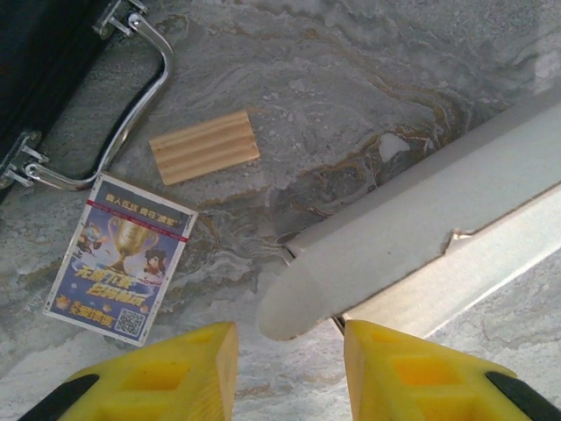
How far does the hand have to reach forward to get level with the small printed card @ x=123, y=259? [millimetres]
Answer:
approx. 97 millimetres
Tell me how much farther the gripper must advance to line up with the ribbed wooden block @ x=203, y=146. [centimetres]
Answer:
approx. 13.1 centimetres
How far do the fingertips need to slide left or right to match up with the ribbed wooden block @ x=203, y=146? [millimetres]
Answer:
left 51 millimetres
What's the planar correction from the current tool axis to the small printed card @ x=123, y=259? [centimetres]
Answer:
left 9.6 centimetres, down 3.9 centimetres
